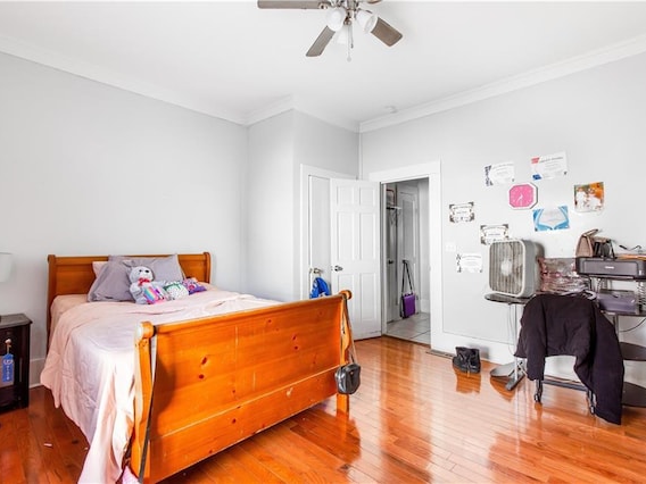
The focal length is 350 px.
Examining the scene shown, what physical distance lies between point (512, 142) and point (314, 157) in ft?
7.00

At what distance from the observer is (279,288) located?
4111mm

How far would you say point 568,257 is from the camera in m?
3.14

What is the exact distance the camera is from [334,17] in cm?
210

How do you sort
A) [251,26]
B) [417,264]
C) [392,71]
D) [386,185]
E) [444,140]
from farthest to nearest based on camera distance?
[417,264]
[386,185]
[444,140]
[392,71]
[251,26]

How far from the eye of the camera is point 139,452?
1.50 m

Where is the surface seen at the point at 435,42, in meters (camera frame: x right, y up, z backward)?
(0.93, 1.65, -2.87)

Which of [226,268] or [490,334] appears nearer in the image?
[490,334]

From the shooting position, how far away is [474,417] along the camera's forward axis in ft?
7.99

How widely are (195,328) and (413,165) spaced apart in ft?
11.0

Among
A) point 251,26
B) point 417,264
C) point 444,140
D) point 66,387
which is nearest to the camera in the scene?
point 66,387

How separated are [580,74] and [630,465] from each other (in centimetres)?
306

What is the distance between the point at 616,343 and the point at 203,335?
2574 millimetres

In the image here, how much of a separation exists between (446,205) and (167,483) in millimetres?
3510

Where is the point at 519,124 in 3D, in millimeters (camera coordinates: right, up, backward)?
(1957, 1173, -3446)

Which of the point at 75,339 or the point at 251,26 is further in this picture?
the point at 251,26

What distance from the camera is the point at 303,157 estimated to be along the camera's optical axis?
13.4ft

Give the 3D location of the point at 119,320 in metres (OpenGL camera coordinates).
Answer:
(-1.31, -0.51, -2.26)

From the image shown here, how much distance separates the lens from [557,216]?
3.20 meters

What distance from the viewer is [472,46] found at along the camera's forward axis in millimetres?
2915

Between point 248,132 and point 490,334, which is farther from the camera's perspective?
point 248,132

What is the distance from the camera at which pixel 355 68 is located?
3.33 meters

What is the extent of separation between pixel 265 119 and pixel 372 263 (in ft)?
7.39
